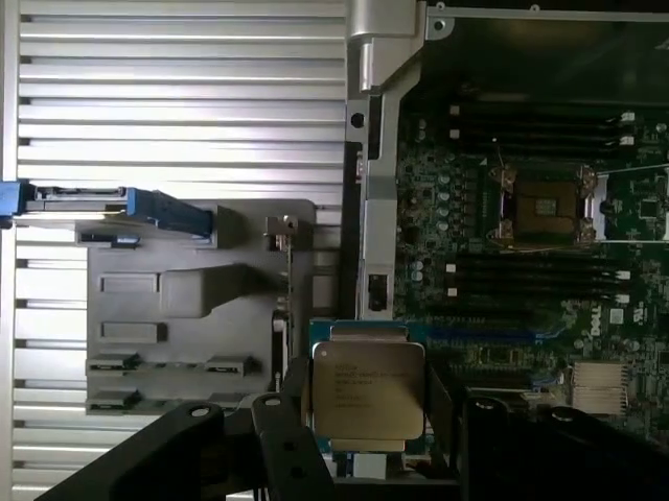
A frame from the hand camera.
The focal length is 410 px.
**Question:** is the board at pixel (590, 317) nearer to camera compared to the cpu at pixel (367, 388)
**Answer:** no

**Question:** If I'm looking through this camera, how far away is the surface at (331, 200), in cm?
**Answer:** 39.2 cm

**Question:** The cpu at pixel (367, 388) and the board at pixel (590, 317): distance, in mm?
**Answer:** 315 mm

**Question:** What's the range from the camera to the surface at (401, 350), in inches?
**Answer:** 5.5 in

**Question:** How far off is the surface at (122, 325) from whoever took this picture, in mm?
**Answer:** 383 mm

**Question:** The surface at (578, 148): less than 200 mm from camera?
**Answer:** no

